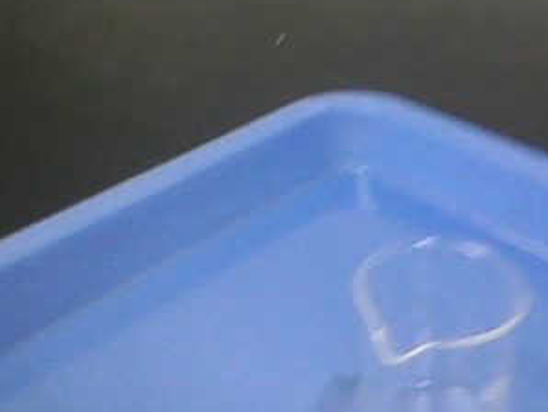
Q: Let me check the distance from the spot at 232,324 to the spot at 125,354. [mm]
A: Around 39 mm, point to point.
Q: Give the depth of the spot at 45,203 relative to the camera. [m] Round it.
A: That's 0.41 m.
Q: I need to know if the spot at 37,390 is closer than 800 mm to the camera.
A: Yes.
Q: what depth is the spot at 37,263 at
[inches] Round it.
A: The camera is 13 in from the spot at 37,263.
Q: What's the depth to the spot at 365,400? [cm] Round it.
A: 30 cm or so.
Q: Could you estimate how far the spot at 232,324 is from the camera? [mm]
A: Close to 333 mm.
